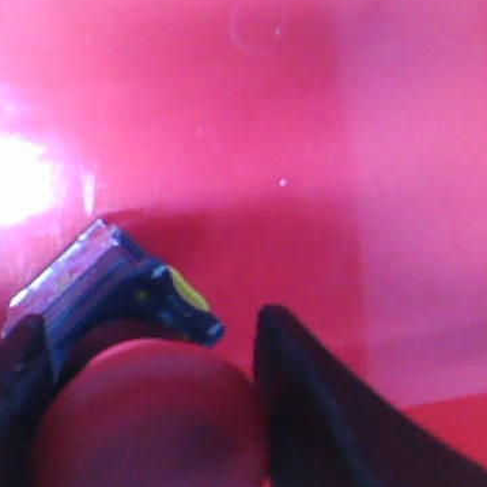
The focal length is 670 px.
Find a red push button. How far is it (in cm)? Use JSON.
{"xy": [155, 426], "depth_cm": 9.5}
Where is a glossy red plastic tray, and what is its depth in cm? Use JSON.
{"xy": [193, 48], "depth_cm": 17.4}
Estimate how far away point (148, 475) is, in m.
0.095
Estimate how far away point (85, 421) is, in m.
0.094
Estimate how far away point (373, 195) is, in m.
0.181
